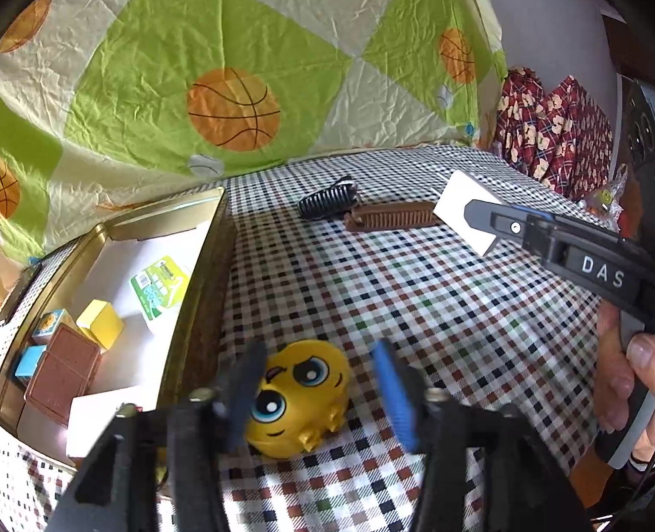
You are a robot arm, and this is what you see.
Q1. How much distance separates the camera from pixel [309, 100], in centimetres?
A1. Roughly 40.7cm

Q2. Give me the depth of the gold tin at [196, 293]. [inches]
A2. Roughly 5.7in

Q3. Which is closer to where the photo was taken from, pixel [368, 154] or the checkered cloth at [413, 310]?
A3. The checkered cloth at [413, 310]

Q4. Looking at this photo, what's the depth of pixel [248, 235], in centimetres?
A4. Roughly 28.0cm

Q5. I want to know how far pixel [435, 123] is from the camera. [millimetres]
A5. Roughly 535mm

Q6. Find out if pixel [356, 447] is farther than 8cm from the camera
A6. Yes

